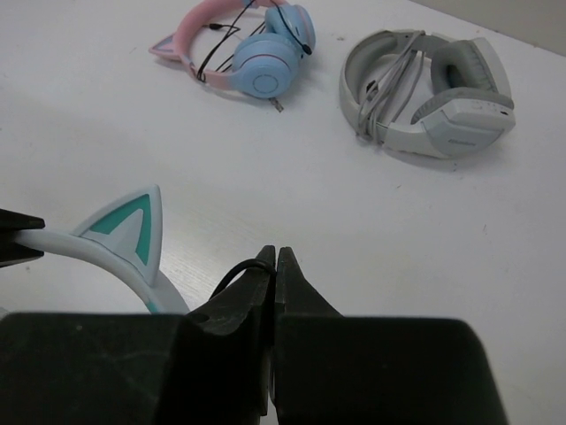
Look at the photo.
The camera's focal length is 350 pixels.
Grasp planning: width of the headphones at pixel (x=469, y=114)? I need it in millimeters.

210 millimetres

Please tell me the depth of the white-and-teal cat-ear headband as seen from the camera. I need it in millimeters.

180 millimetres

I want to know how far the headphones at pixel (x=469, y=114) is from the white-and-teal cat-ear headband at pixel (x=118, y=239). I need it in millimeters.

374 millimetres

In this picture, how far from the camera is the headphones at pixel (x=469, y=114)? I need it in millimeters.

385 millimetres

